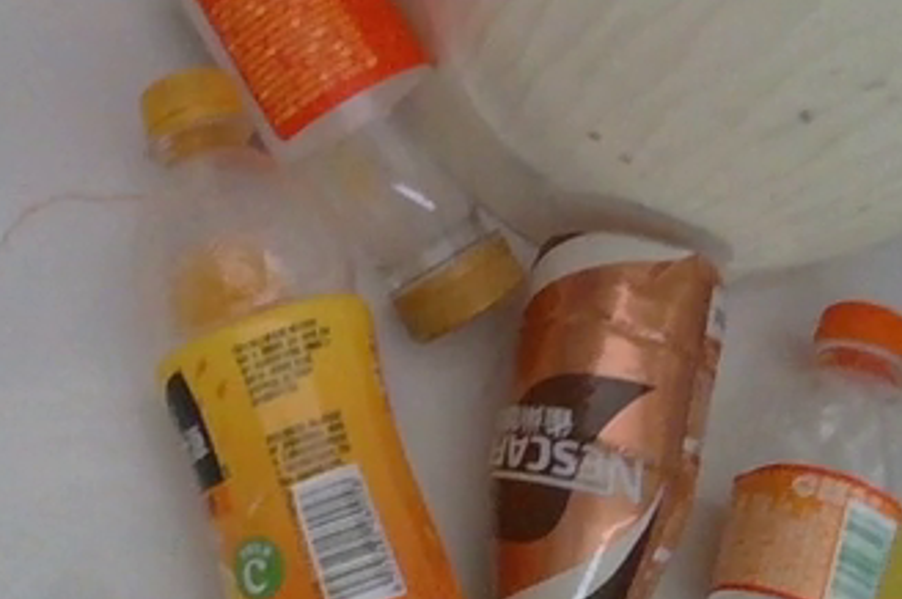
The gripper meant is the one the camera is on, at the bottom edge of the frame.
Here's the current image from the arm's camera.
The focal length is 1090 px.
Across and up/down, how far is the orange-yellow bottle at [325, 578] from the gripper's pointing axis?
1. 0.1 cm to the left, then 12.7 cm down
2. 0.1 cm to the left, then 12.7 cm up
1
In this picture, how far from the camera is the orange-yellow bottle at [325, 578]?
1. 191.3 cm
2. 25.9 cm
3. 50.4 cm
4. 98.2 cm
2
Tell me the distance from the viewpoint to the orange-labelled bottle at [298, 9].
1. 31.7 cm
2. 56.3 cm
1
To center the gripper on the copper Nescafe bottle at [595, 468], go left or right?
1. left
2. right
2
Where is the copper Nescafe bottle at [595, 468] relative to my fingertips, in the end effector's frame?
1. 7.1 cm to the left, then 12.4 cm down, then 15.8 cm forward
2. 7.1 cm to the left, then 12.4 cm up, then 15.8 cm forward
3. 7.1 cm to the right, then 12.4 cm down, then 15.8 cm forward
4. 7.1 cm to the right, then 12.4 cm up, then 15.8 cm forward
3
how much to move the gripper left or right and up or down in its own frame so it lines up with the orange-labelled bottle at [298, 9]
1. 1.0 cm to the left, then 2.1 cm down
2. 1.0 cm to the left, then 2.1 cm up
1
